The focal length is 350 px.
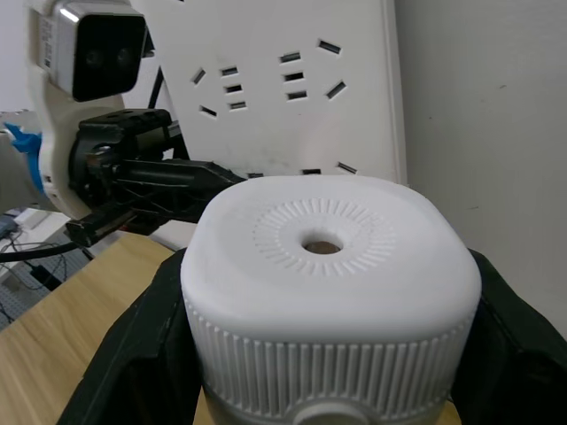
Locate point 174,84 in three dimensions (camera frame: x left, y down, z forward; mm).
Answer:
(43, -51, 135)

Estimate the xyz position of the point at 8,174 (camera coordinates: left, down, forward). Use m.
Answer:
(0.155, -0.022, 0.192)

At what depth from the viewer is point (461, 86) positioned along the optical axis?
140 millimetres

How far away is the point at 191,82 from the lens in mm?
132

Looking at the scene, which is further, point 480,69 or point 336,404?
point 480,69

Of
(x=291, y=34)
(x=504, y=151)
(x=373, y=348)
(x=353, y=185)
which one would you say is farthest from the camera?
(x=504, y=151)

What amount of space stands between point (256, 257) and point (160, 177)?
0.10m

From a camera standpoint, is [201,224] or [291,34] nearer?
[201,224]

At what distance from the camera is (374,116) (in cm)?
12.0

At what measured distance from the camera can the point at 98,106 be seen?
7.24 inches

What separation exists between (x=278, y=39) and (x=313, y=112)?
27 mm

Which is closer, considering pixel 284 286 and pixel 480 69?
pixel 284 286

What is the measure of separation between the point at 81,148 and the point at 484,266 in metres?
0.18

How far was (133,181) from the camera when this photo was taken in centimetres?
15.6

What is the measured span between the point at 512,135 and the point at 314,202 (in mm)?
106

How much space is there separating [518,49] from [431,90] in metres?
0.03

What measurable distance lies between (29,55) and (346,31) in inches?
5.45

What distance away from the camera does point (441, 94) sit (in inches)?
5.75

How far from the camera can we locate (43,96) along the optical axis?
0.16m

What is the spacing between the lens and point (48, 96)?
158 mm

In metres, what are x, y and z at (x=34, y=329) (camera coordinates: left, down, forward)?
(0.356, 0.164, 0.489)

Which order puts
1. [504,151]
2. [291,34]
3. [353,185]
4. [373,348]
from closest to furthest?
[373,348]
[353,185]
[291,34]
[504,151]

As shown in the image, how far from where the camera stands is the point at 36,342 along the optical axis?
0.47 meters
